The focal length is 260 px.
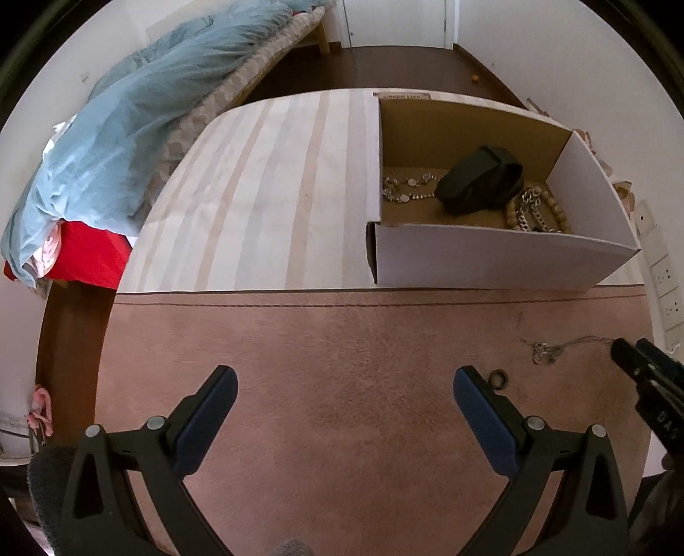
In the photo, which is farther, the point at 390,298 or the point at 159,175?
the point at 159,175

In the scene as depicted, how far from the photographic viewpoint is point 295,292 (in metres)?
0.18

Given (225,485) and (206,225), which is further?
(206,225)

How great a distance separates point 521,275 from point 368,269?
0.10m

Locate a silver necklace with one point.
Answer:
(406, 188)

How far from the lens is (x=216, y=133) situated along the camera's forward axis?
290 millimetres

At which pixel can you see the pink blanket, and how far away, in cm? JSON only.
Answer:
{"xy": [342, 427], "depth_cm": 14.1}

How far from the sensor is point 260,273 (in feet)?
0.62

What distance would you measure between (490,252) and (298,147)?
0.713 feet

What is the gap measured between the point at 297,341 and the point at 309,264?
55mm

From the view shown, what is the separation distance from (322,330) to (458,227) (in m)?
0.10

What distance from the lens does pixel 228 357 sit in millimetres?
166

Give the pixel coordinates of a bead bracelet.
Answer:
[551, 205]

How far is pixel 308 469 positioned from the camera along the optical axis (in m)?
0.13

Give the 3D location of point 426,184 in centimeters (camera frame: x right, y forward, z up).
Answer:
(6.9, 19.8, 8.8)

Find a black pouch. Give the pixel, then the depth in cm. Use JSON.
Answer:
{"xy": [480, 180], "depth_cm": 14.8}

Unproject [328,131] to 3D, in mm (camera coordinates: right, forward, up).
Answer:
(-17, 246, 170)

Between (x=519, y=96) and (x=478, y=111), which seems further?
(x=519, y=96)

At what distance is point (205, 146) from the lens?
0.28m

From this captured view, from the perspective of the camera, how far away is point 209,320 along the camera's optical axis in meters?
0.18

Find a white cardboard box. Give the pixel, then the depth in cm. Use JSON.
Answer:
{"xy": [491, 256], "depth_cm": 11.8}

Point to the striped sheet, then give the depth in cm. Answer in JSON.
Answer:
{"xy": [265, 192], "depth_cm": 22.0}

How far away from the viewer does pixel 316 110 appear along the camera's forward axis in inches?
10.59
